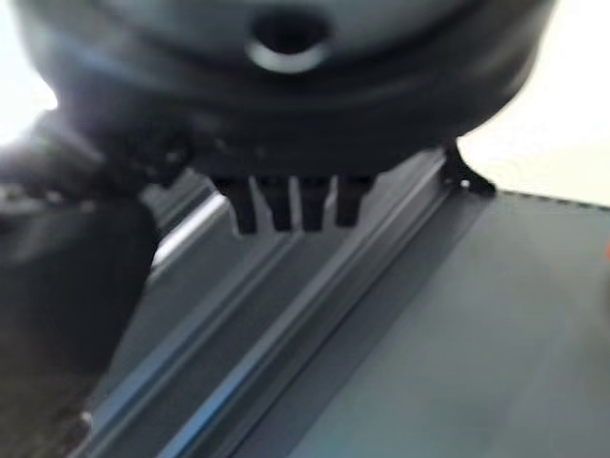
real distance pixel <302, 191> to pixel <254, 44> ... 6.4 cm
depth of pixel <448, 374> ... 38.0 cm
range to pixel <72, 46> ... 4.5 cm
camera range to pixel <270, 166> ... 7.4 cm
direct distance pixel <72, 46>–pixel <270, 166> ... 4.2 cm
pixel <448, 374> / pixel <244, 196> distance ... 39.4 cm
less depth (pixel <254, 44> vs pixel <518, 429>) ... pixel <254, 44>
